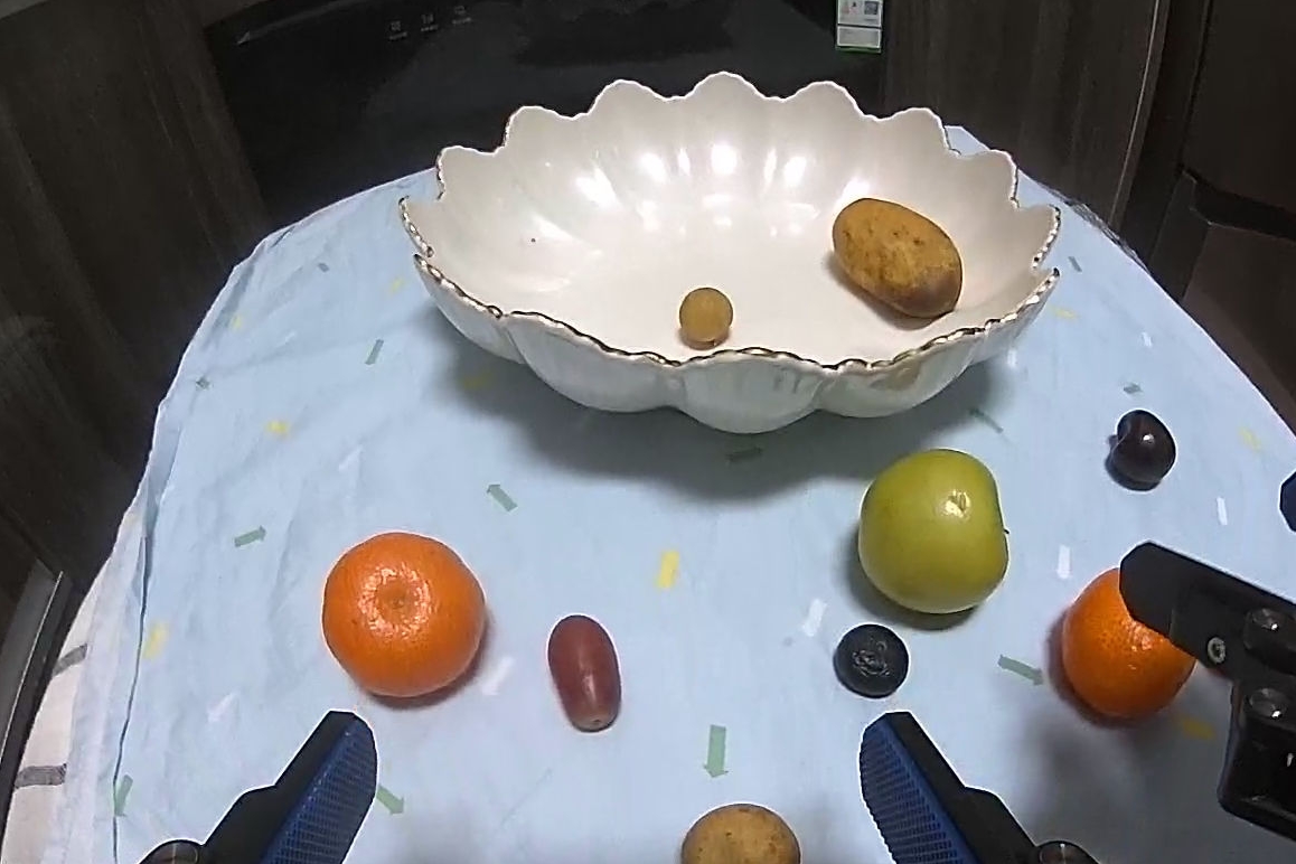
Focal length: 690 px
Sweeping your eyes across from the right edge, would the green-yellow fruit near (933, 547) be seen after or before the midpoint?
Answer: before
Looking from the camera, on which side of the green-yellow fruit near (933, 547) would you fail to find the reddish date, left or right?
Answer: right
